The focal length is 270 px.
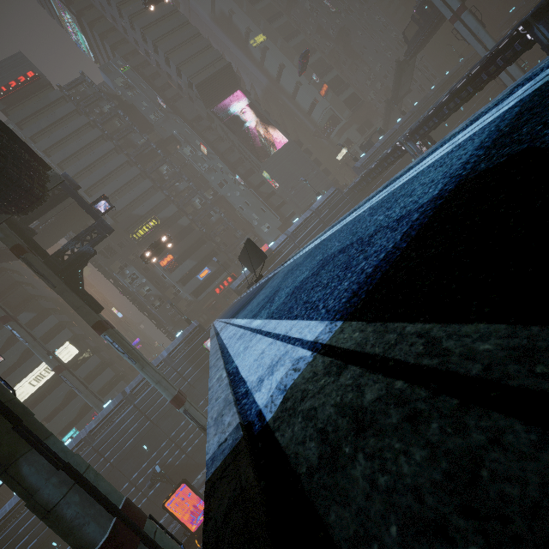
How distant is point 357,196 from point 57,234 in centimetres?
4736

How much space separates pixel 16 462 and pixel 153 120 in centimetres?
5871

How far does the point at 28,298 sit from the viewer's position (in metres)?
43.4

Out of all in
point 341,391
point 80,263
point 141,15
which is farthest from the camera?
point 141,15

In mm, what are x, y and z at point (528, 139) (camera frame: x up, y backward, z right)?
(804, -1633, 1513)

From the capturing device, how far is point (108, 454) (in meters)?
32.2

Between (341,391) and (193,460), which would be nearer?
(341,391)

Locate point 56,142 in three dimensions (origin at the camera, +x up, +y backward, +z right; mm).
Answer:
(21721, -45281, -36013)

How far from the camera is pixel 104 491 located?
31.6 feet

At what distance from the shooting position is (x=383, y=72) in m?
73.0

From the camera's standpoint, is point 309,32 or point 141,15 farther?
point 309,32

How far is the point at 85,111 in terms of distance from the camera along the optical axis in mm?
47844

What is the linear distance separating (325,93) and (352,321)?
82.8 m

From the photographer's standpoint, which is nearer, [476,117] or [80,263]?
[476,117]

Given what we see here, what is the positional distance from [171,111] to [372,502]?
65.2 meters

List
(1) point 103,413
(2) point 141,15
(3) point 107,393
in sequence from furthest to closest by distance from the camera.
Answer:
(2) point 141,15
(3) point 107,393
(1) point 103,413

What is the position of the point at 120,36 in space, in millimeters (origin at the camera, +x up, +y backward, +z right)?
(47885, -55219, -30974)

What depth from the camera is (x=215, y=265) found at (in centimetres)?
4788

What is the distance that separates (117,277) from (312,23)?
82.1m

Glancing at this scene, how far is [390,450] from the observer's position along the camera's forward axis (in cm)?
72

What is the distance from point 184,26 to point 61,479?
69.9 meters

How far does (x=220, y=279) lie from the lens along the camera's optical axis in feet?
157

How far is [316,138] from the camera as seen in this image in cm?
7844
